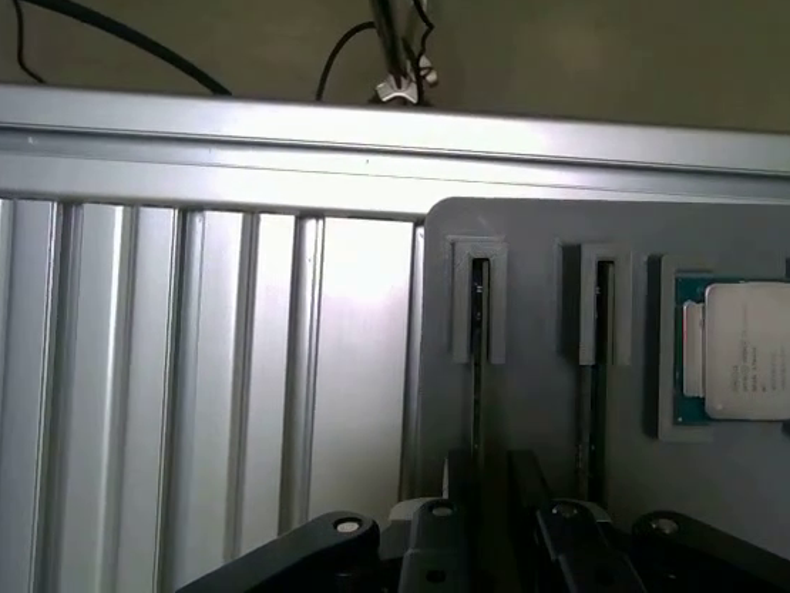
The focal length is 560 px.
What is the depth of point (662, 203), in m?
0.18
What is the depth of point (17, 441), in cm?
18.3
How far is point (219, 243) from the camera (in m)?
0.19
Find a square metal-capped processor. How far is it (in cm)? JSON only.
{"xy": [763, 325], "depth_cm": 17.0}
